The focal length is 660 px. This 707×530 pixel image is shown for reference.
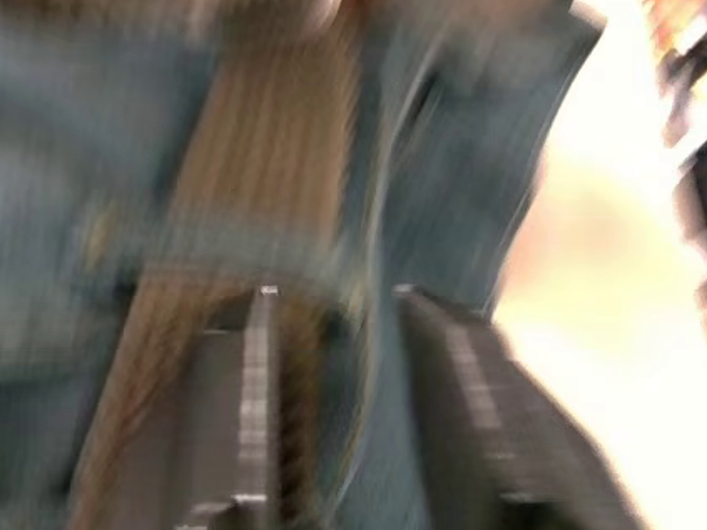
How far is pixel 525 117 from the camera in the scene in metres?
0.21

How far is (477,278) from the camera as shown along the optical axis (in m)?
0.19

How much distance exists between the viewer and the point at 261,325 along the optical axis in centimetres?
8.1

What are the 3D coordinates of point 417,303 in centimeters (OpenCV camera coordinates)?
(0.9, 0.5, 9.2)

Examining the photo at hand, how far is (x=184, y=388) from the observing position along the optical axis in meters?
0.07

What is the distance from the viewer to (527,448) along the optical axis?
6.8 cm

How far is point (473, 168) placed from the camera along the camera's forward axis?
0.666 ft

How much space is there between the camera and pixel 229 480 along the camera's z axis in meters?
0.06

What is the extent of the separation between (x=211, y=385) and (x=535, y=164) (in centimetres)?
17.0

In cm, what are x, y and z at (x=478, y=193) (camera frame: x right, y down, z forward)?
(3.7, -2.1, 20.2)

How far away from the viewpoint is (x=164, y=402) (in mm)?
70

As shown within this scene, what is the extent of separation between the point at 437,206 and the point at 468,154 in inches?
0.78

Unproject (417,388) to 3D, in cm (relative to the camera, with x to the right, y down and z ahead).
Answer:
(0.8, 1.6, 8.4)

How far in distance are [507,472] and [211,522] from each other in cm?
2.8

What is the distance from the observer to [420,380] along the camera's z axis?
0.08 meters
